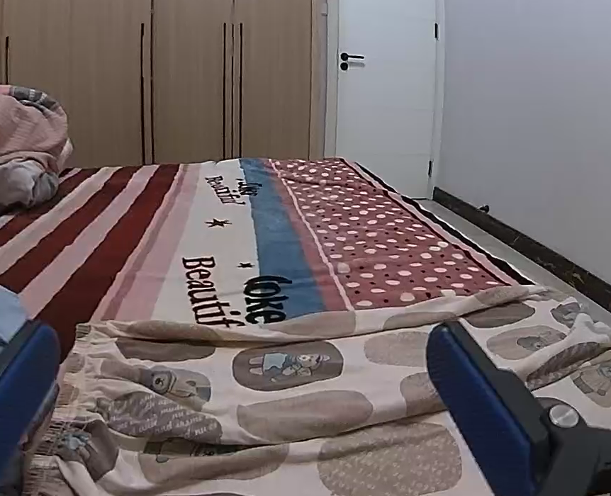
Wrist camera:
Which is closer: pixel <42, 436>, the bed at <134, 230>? pixel <42, 436>
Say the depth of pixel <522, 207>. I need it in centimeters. 223.6
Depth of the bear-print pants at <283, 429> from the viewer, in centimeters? 32.6
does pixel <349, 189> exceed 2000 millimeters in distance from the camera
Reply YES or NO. NO
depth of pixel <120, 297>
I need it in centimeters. 54.8
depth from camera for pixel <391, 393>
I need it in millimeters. 362
